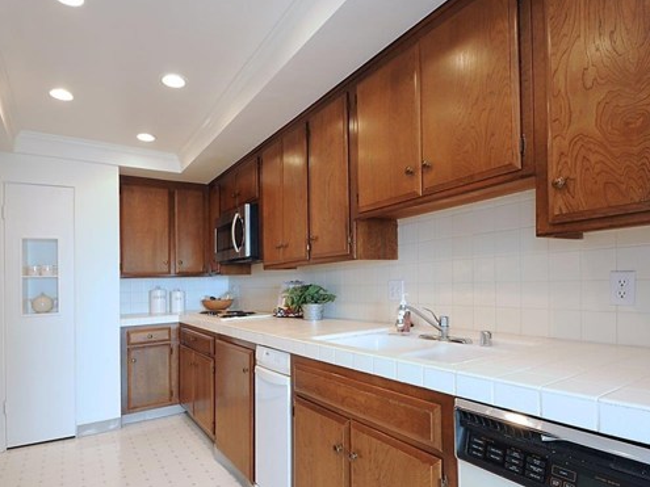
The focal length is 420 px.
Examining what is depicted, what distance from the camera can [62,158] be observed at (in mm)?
3373

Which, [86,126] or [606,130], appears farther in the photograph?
[86,126]

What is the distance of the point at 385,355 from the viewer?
4.55 ft

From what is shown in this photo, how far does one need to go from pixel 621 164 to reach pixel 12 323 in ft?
12.4

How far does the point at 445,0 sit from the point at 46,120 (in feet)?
9.05

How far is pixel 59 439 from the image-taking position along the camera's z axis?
322 centimetres

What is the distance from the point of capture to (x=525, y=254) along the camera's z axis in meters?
1.66

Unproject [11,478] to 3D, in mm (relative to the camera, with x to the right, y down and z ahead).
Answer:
(-1958, 1472, 2596)

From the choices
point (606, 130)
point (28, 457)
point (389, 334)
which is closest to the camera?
point (606, 130)

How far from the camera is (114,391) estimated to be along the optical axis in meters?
3.46

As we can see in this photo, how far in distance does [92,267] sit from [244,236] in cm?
134

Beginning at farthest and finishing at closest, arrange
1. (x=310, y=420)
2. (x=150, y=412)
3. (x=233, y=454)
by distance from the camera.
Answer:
(x=150, y=412) → (x=233, y=454) → (x=310, y=420)

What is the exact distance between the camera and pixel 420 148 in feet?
5.58

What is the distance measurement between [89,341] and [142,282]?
3.13 feet

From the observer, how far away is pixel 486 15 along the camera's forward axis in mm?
1445

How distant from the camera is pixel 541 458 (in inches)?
35.2

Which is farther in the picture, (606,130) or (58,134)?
(58,134)

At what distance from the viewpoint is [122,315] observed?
388cm

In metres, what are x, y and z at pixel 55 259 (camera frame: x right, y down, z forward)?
(-2.12, 0.13, 3.35)

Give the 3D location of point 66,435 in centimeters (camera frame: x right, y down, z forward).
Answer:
(-201, 150, 324)

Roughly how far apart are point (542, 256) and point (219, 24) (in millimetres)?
1691

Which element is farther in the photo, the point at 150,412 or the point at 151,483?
the point at 150,412

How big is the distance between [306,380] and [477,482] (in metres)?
0.86
